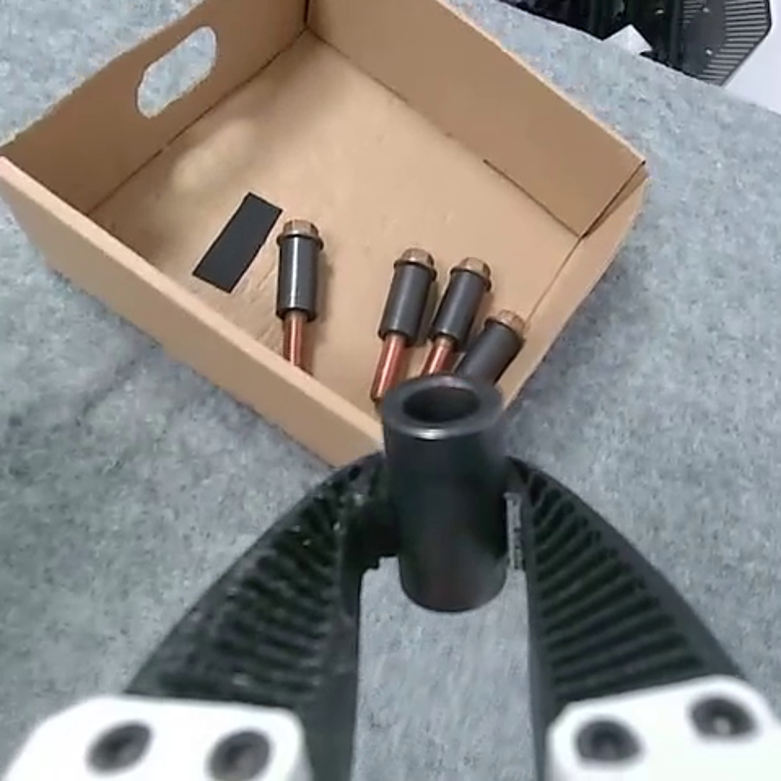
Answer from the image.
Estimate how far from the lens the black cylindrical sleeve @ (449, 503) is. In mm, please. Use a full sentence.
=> In camera coordinates, the black cylindrical sleeve @ (449, 503) has a depth of 120 millimeters.
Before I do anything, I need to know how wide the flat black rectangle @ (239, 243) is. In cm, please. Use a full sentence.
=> The flat black rectangle @ (239, 243) has a width of 1.9 centimeters.
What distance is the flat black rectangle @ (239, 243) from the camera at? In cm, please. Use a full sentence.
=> The range from the camera to the flat black rectangle @ (239, 243) is 33.0 centimeters.
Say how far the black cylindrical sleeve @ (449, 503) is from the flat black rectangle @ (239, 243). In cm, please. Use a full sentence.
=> The actual distance between the black cylindrical sleeve @ (449, 503) and the flat black rectangle @ (239, 243) is close to 24.8 centimeters.
